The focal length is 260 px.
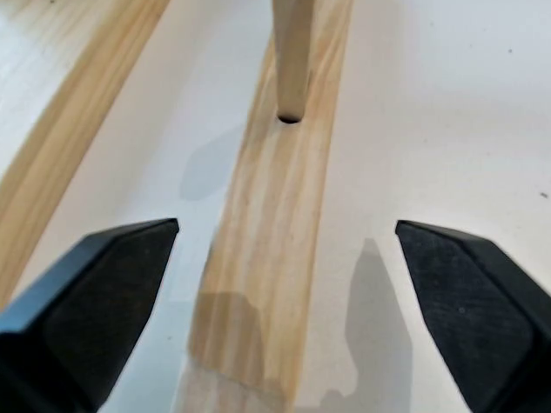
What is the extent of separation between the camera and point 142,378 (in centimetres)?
9.4

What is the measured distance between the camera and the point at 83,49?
0.13 meters

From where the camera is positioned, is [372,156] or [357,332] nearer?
[357,332]

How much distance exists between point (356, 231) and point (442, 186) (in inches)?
1.70

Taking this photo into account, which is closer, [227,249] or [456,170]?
[227,249]

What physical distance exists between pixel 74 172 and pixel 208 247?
0.08 meters

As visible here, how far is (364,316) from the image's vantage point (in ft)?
0.32

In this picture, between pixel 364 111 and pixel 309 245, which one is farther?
pixel 364 111

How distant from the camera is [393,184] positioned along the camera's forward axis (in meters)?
0.12

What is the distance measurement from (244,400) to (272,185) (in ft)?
0.22

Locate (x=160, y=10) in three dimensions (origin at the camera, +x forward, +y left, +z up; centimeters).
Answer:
(17.4, 7.3, 12.4)

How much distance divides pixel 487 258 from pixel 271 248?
0.06m

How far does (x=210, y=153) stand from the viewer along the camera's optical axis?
13.4 centimetres

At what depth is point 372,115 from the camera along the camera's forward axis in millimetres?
133

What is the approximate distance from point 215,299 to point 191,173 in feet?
0.23

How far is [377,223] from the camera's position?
0.11 metres

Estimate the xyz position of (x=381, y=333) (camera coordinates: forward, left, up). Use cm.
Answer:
(9.5, -3.9, -4.7)

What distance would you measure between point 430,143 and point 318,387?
0.11 meters

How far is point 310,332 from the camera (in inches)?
3.89

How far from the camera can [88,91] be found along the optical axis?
0.451ft

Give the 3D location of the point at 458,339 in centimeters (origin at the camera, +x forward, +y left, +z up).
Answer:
(6.5, -4.7, -3.4)

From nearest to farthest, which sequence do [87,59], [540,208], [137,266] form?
[137,266], [540,208], [87,59]

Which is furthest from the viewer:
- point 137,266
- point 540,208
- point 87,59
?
point 87,59
